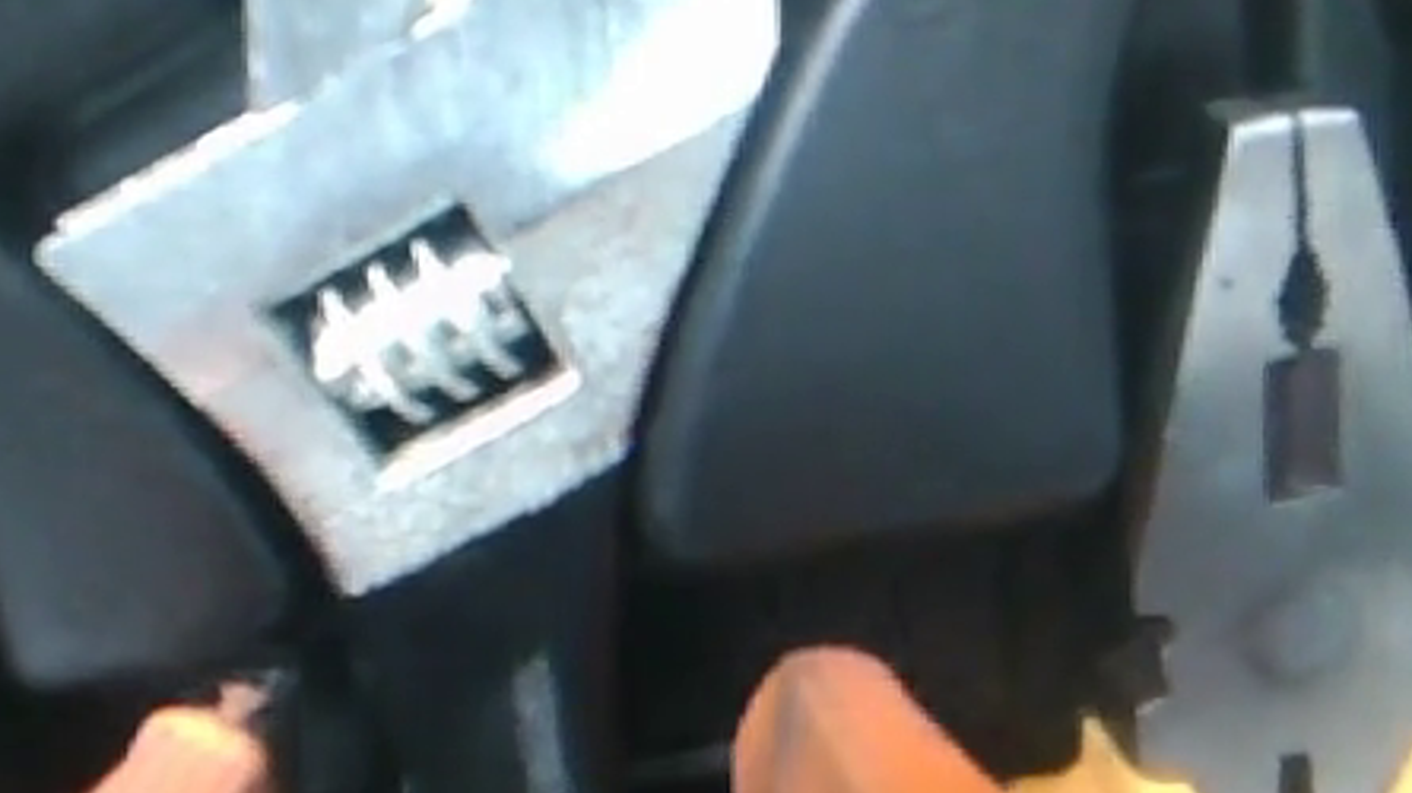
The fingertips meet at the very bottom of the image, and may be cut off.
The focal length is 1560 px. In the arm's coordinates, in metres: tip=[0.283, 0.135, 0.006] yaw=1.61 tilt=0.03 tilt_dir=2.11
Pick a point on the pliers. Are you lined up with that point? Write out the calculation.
Pliers: pixel (1305, 515)
Where the gripper would land: (545, 756)
Offset right in the picture ≈ 0.060 m
Offset up in the picture ≈ 0.019 m
Picture right, in the arm's axes = (cos(yaw), sin(yaw)) = (cos(1.61), sin(1.61)) = (-0.039, 0.999)
Picture up, in the arm's axes = (-sin(yaw), cos(yaw)) = (-0.999, -0.039)
Move = offset right × picture right + offset up × picture up = 0.060 × (-0.039, 0.999) + 0.019 × (-0.999, -0.039) = (-0.021, 0.059) m
Goal = tip + move = (0.283, 0.135) + (-0.021, 0.059) = (0.262, 0.194) m
Length of the move = √((-0.021)² + 0.059²) = 0.063 m
Lined up (within 0.02 m)? 0.063 ≥ 0.02, so no
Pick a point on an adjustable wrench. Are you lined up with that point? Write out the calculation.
Adjustable wrench: pixel (417, 293)
Where the gripper would land: (545, 756)
Offset right in the picture ≈ -0.010 m
Offset up in the picture ≈ 0.038 m
Picture right, in the arm's axes = (cos(yaw), sin(yaw)) = (cos(1.61), sin(1.61)) = (-0.039, 0.999)
Picture up, in the arm's axes = (-sin(yaw), cos(yaw)) = (-0.999, -0.039)
Move = offset right × picture right + offset up × picture up = -0.010 × (-0.039, 0.999) + 0.038 × (-0.999, -0.039) = (-0.038, -0.011) m
Goal = tip + move = (0.283, 0.135) + (-0.038, -0.011) = (0.245, 0.124) m
Length of the move = √((-0.038)² + (-0.011)²) = 0.040 m
Lined up (within 0.02 m)? 0.040 ≥ 0.02, so no
